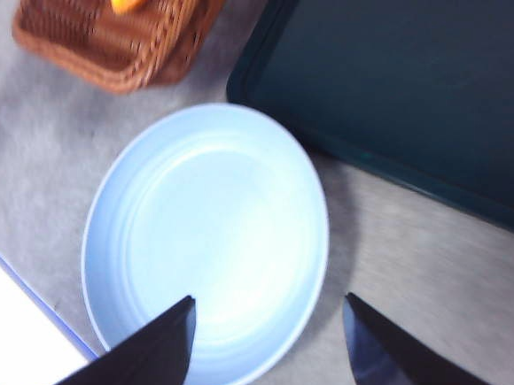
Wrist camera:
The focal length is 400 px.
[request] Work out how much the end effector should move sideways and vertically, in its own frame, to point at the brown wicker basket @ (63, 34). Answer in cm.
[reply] 19.3 left, 9.0 up
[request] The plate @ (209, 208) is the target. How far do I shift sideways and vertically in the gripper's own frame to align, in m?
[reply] 0.045 left, 0.036 down
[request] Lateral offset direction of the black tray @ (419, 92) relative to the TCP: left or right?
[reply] right
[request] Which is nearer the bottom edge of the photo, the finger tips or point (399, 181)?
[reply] The finger tips.
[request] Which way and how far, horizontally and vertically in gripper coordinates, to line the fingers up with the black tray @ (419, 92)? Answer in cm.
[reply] 9.4 right, 5.1 up
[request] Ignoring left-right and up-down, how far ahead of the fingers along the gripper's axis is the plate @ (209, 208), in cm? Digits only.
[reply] 17.9
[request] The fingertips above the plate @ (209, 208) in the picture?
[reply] No.
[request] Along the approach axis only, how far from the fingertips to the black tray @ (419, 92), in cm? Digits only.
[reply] 15.7
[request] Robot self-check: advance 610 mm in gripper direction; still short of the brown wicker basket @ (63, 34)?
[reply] No.
